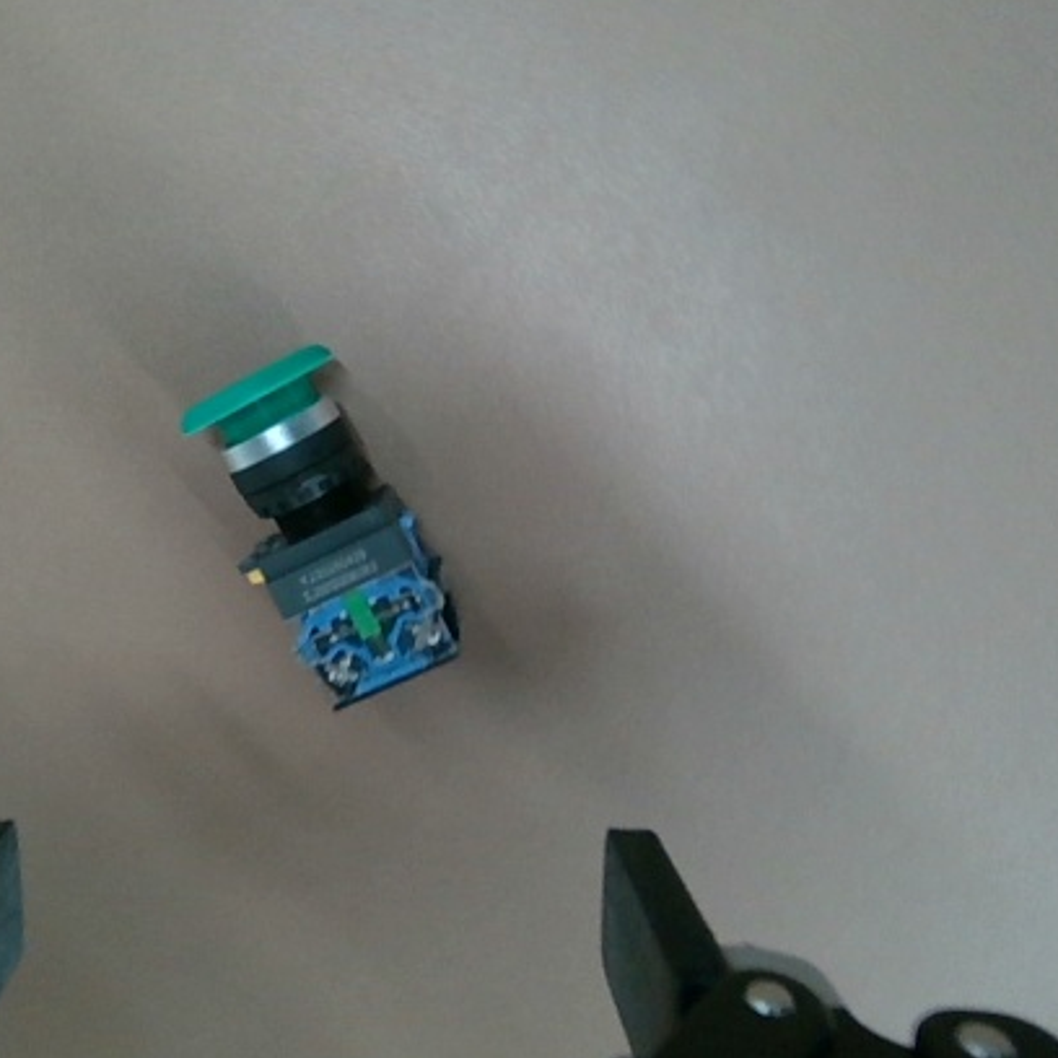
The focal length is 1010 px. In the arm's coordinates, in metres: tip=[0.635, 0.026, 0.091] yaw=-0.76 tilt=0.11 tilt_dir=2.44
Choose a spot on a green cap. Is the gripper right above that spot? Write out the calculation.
Green cap: pixel (268, 395)
Where the gripper would land: (380, 682)
Error right in the picture ≈ -0.019 m
Error up in the picture ≈ 0.074 m
Picture right, in the arm's axes = (cos(yaw), sin(yaw)) = (cos(-0.76), sin(-0.76)) = (0.725, -0.689)
Picture up, in the arm's axes = (-sin(yaw), cos(yaw)) = (0.689, 0.725)
Move = error right * picture right + error up * picture up = -0.019 * (0.725, -0.689) + 0.074 * (0.689, 0.725) = (0.037, 0.067) m
Goal = tip + move = (0.635, 0.026) + (0.037, 0.067) = (0.672, 0.093) m
Distance to move = sqrt(0.037^2 + 0.067^2) = 0.077 m
Lined up (within 0.02 m)? 0.077 >= 0.02, so no
